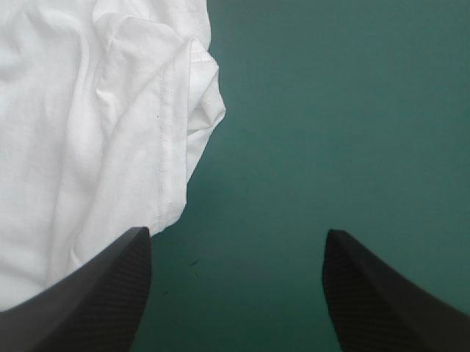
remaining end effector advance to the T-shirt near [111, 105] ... 16.4 cm
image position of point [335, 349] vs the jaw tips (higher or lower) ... lower
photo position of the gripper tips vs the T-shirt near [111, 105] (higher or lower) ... lower
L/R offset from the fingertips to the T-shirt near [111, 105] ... 9.3 cm left
